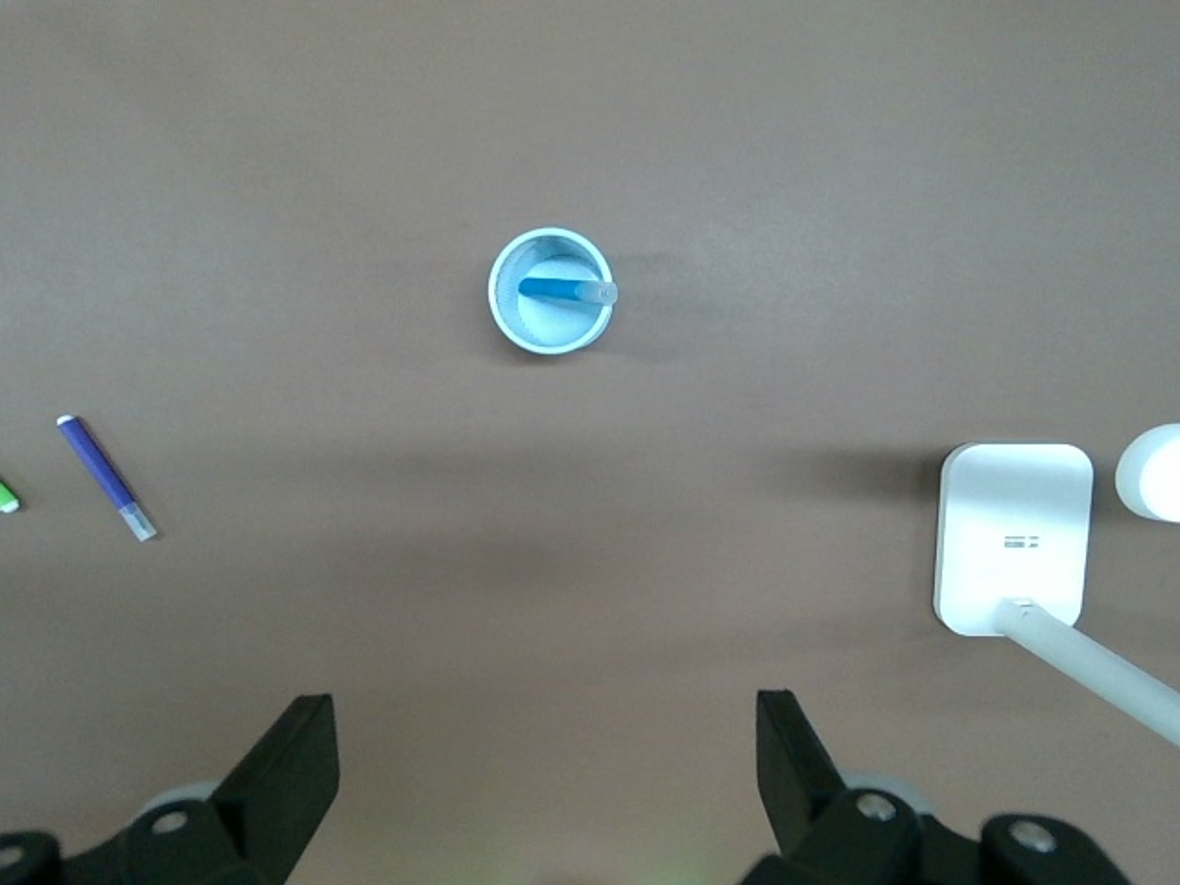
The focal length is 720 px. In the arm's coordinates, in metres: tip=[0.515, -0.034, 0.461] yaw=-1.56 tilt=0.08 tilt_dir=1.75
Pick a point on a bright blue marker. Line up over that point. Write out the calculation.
Bright blue marker: at (600, 294)
Going straight down, the gripper lands at: (619, 444)
Offset right in the picture ≈ -0.009 m
Offset up in the picture ≈ 0.122 m
Picture right, in the arm's axes = (cos(yaw), sin(yaw)) = (cos(-1.56), sin(-1.56)) = (0.011, -1.000)
Picture up, in the arm's axes = (-sin(yaw), cos(yaw)) = (1.000, 0.011)
Move = offset right * picture right + offset up * picture up = -0.009 * (0.011, -1.000) + 0.122 * (1.000, 0.011) = (0.122, 0.010) m
Goal = tip + move = (0.515, -0.034) + (0.122, 0.010) = (0.637, -0.024) m
Distance to move = sqrt(0.122^2 + 0.010^2) = 0.122 m
Lined up before the move (within 0.02 m)? 0.122 >= 0.02, so no
